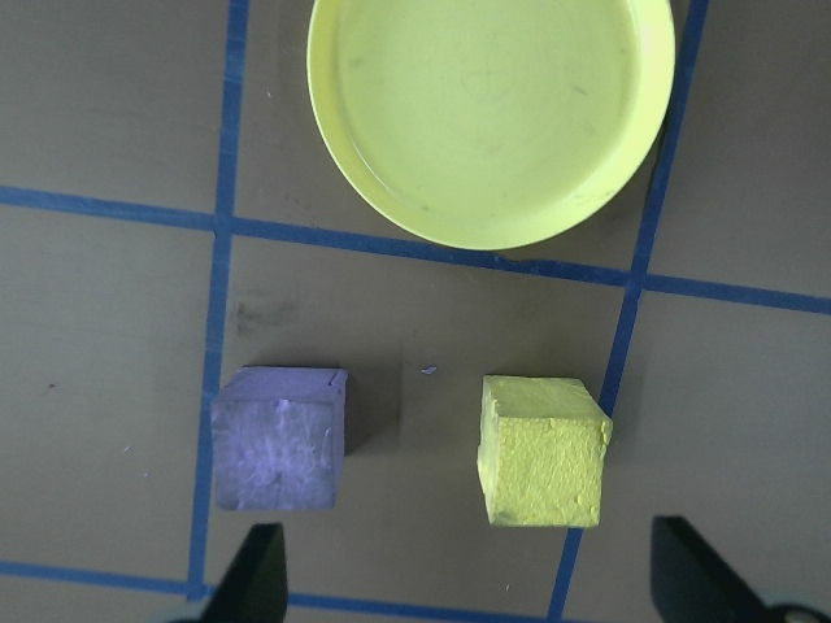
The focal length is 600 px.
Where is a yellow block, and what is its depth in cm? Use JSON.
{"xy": [544, 449], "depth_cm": 30.4}
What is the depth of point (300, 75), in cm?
31.6
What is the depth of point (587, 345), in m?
0.36
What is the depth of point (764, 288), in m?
0.35
